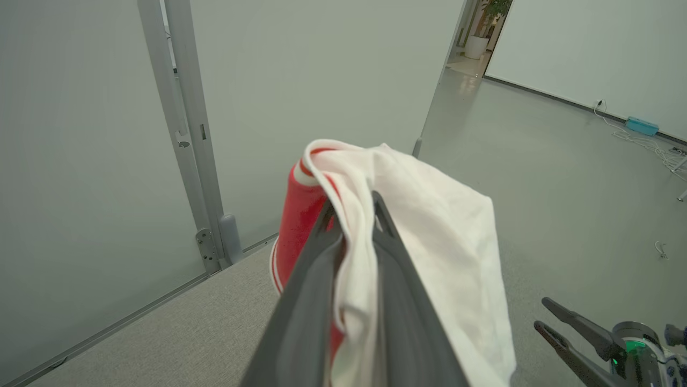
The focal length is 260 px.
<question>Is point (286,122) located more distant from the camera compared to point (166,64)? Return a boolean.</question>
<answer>true</answer>
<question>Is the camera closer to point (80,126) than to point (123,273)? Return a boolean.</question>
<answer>true</answer>
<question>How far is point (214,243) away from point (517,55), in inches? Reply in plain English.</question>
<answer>It's about 168.0 inches.</answer>
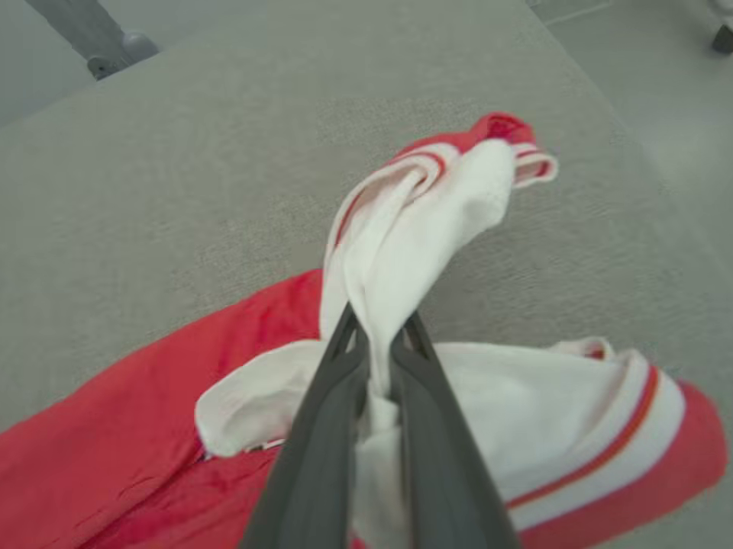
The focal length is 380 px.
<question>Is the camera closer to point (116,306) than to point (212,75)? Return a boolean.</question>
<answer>true</answer>
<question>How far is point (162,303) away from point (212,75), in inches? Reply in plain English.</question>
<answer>It's about 7.5 inches.</answer>
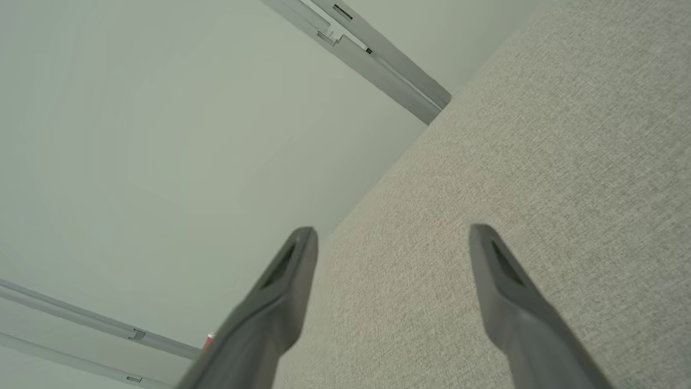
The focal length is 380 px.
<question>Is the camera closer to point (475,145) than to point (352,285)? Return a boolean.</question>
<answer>true</answer>
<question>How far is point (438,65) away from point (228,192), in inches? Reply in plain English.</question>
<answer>It's about 20.0 inches.</answer>
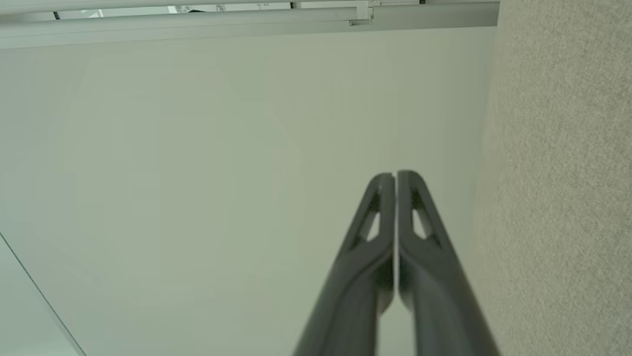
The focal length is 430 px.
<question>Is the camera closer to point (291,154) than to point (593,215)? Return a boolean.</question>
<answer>false</answer>
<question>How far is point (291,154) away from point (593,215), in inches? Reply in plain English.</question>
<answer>It's about 24.4 inches.</answer>
